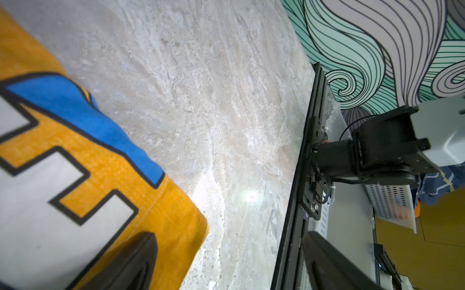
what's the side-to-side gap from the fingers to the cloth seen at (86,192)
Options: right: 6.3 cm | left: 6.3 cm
left: 6.3 cm
